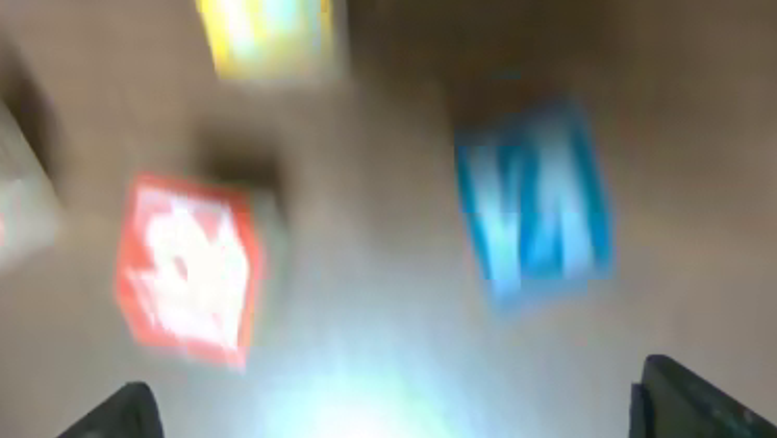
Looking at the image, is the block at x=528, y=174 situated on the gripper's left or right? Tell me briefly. To line up with the block at x=528, y=174, the gripper must shift right.
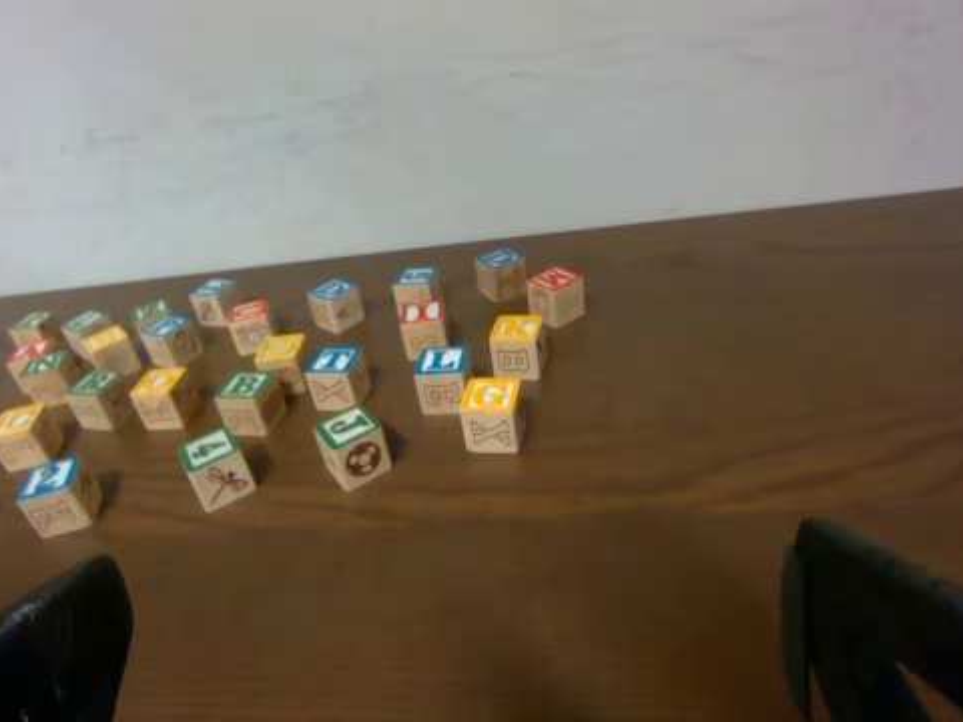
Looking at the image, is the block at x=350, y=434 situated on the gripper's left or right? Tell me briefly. To line up with the block at x=350, y=434, the gripper must shift left.
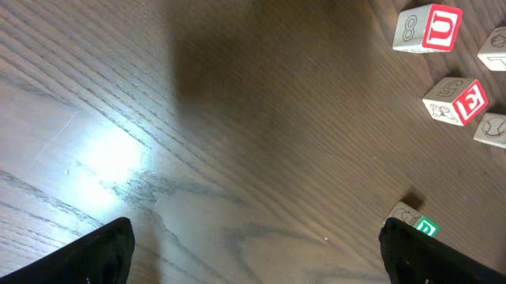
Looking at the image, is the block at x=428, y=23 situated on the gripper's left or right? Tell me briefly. To line up with the block at x=428, y=23, the gripper must shift right.
